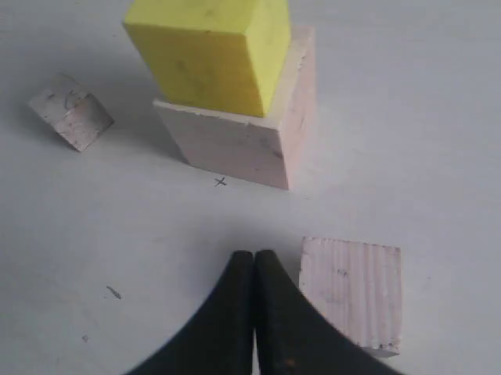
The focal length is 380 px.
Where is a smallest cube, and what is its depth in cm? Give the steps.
Location: (63, 105)
Opposite edges: (54, 128), (89, 93)
Apparent span = √((89 - 54)² + (128 - 93)²) = 49 px
Real span ≈ 3.8 cm
Distance from the camera = focal length · real span / apparent span = 380 · 3.8 / 49 = 29.5 cm
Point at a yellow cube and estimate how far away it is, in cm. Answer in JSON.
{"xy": [214, 54], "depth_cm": 17.5}
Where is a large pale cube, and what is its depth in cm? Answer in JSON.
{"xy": [253, 148], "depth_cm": 23.5}
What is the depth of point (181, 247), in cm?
27.1
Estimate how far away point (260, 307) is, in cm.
9.4
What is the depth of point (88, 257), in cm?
28.0
